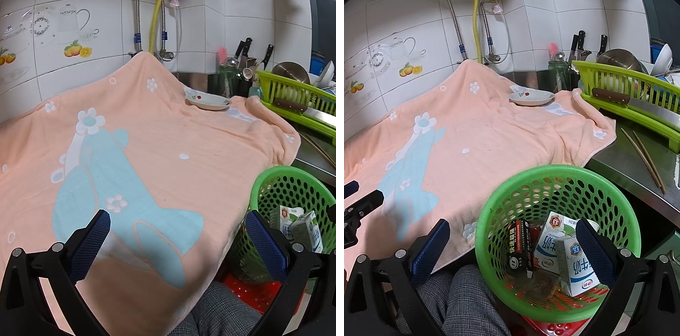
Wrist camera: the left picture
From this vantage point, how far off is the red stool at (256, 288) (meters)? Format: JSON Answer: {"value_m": 0.329}
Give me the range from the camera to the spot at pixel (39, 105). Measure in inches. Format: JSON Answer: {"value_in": 14.1}
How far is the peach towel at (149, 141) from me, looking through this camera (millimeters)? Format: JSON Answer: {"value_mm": 411}
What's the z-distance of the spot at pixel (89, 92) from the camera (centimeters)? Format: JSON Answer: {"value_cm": 45.9}
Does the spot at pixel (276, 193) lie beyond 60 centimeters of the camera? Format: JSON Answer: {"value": false}
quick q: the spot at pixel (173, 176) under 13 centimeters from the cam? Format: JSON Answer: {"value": false}
